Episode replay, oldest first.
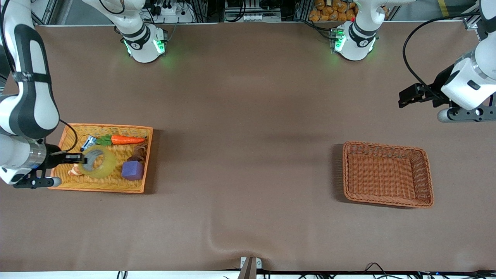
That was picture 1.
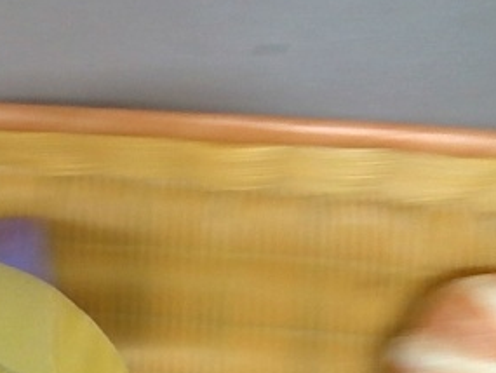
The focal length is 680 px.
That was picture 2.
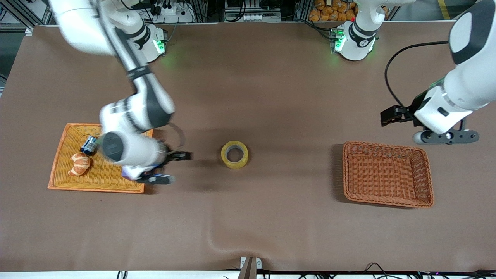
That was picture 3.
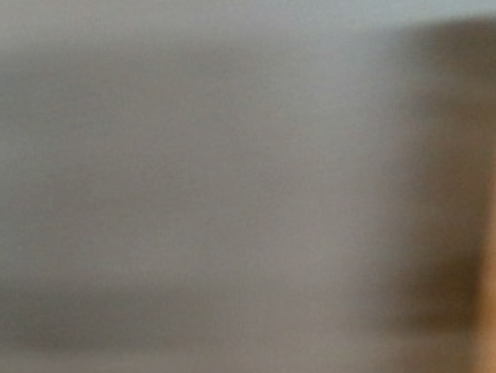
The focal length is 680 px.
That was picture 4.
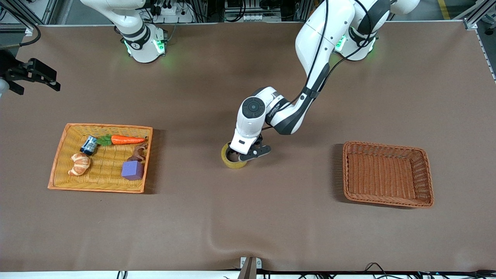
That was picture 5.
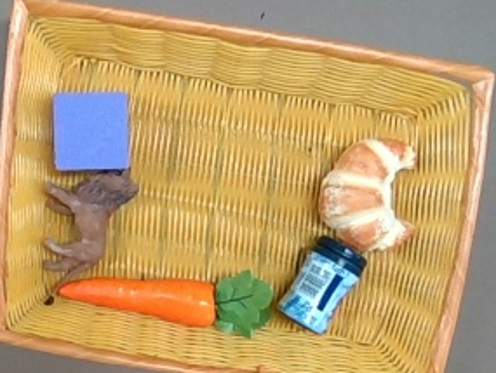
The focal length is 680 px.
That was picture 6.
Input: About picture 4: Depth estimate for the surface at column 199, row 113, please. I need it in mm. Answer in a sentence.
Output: The range from the camera to the surface at column 199, row 113 is 280 millimetres.
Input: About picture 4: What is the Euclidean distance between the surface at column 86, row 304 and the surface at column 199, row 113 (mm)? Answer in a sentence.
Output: The distance of the surface at column 86, row 304 from the surface at column 199, row 113 is about 98 millimetres.
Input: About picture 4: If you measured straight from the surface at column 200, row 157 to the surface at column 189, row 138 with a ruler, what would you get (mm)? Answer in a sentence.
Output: The distance from the surface at column 200, row 157 to the surface at column 189, row 138 is 9 millimetres.
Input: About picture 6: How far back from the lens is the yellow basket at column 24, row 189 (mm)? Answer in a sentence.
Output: The distance between the lens and the yellow basket at column 24, row 189 is 556 millimetres.
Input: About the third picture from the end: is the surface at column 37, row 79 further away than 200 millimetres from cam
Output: yes
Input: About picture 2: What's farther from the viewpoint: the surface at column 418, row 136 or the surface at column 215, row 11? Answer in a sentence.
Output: Between the surface at column 418, row 136 and the surface at column 215, row 11, the more distant from the lens is the surface at column 215, row 11.
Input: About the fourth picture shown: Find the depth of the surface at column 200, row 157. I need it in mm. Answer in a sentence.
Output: The surface at column 200, row 157 lies at roughly 284 millimetres from the camera.
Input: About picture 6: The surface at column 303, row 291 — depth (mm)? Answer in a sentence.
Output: Seen from the camera, the surface at column 303, row 291 lies at a depth of 597 millimetres.
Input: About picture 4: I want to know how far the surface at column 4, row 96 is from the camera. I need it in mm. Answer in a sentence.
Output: The surface at column 4, row 96 is at a depth of 278 millimetres.
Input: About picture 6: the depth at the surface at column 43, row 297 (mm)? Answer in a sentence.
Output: The photo places the surface at column 43, row 297 at a depth of 586 millimetres.
